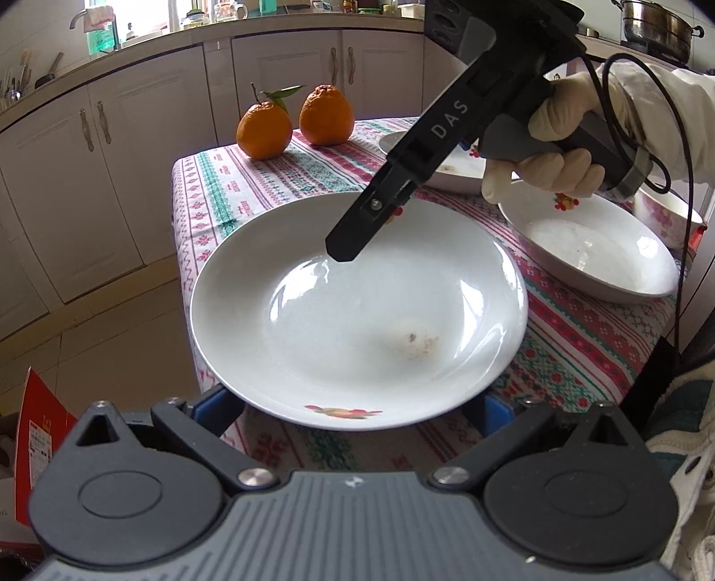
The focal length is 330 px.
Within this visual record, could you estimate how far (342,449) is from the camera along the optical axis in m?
0.14

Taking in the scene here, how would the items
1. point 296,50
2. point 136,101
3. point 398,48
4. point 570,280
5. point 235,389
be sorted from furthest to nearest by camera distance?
point 398,48
point 296,50
point 136,101
point 570,280
point 235,389

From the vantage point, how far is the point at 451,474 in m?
0.06

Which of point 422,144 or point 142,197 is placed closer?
point 422,144

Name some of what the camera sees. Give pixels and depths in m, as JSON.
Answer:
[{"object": "patterned tablecloth", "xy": [277, 178], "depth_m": 0.361}, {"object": "white plate", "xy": [357, 313], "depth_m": 0.188}]

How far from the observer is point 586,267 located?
0.22 m

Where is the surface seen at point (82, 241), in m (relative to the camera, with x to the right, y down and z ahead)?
(-0.900, -0.197, 0.821)

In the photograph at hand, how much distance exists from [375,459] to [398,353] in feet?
0.18

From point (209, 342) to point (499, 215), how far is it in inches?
10.94

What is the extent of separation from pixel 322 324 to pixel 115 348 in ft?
3.49

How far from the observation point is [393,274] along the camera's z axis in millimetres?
209

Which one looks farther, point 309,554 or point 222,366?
point 222,366

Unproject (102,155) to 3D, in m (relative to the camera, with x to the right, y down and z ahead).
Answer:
(-0.759, -0.437, 0.718)

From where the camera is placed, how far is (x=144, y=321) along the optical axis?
0.98 meters

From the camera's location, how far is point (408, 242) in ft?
0.73

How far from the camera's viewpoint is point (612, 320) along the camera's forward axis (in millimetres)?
186

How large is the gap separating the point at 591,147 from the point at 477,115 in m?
0.10

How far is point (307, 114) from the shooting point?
41.4 cm
